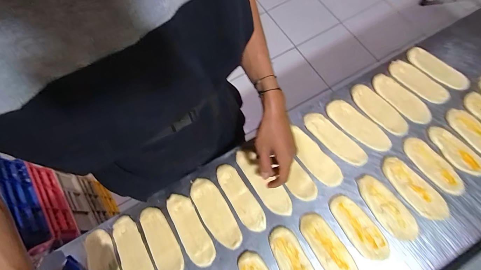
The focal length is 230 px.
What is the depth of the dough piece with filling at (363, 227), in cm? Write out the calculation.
Edges: (336, 196), (382, 260)
Actual span ≈ 17.1 cm
Apparent span = √((382 − 336)² + (260 − 196)²) = 79 px
Distance from the camera = focal length × actual span ÷ apparent span = 230 × 17.1 ÷ 79 = 49.8 cm
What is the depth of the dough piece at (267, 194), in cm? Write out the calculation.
Edges: (244, 151), (286, 215)
Actual span ≈ 18.2 cm
Apparent span = √((286 − 244)² + (215 − 151)²) = 77 px
Distance from the camera = focal length × actual span ÷ apparent span = 230 × 18.2 ÷ 77 = 54.4 cm
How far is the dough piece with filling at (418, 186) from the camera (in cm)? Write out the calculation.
Edges: (383, 160), (446, 218)
Actual span ≈ 19.3 cm
Apparent span = √((446 − 383)² + (218 − 160)²) = 86 px
Distance from the camera = focal length × actual span ÷ apparent span = 230 × 19.3 ÷ 86 = 51.6 cm
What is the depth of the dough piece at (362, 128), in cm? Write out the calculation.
Edges: (328, 103), (389, 149)
Actual span ≈ 18.9 cm
Apparent span = √((389 − 328)² + (149 − 103)²) = 76 px
Distance from the camera = focal length × actual span ÷ apparent span = 230 × 18.9 ÷ 76 = 57.2 cm
